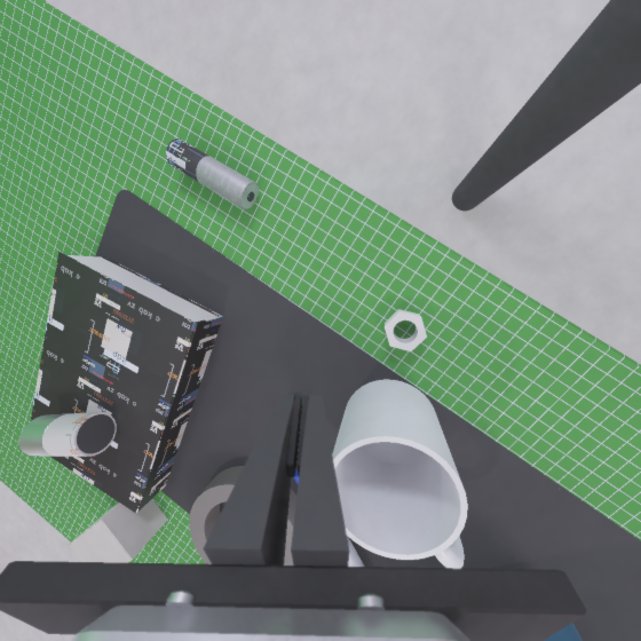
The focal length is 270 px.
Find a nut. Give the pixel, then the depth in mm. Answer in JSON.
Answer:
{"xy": [408, 341], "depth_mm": 194}

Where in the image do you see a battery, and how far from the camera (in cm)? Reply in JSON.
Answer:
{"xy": [212, 173], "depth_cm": 19.6}

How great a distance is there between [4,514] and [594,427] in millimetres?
2993

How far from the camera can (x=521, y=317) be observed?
7.25 inches

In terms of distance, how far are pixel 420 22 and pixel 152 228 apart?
3.720 feet

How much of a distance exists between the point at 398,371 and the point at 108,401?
0.248 m

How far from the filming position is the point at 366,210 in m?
0.196

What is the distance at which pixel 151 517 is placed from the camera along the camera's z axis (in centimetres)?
28.0

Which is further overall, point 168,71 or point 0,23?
point 168,71

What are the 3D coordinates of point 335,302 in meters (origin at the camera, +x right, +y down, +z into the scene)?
(0.012, -0.014, 0.212)

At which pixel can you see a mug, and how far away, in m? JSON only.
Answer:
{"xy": [398, 477], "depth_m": 0.200}

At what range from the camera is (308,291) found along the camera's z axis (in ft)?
0.706

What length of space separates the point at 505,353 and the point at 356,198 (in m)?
0.152

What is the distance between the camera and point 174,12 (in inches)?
39.50

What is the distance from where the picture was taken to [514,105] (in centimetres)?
82.0

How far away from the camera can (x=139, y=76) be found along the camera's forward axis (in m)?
0.218

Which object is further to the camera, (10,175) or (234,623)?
(10,175)

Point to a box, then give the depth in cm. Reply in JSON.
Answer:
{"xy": [118, 533], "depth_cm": 25.2}

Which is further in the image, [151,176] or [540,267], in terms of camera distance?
[540,267]

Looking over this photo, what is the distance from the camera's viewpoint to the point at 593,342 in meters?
0.177

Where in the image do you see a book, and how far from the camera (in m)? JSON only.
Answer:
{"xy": [123, 370], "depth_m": 0.225}

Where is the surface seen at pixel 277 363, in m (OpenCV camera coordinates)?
(-0.036, 0.036, 0.230)
